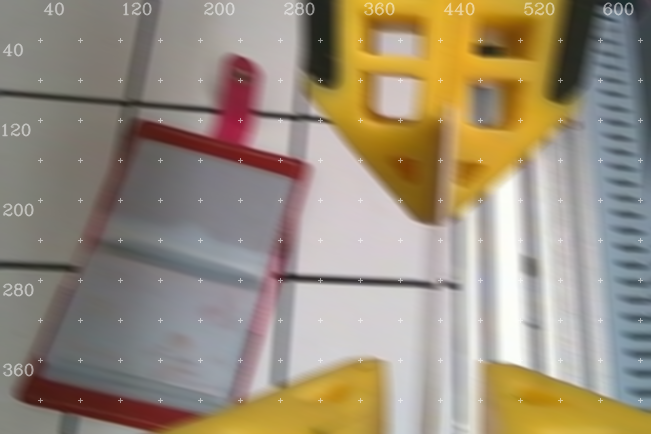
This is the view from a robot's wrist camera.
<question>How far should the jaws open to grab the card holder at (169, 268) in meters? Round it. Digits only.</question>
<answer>0.11</answer>
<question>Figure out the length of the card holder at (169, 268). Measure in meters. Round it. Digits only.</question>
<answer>0.19</answer>
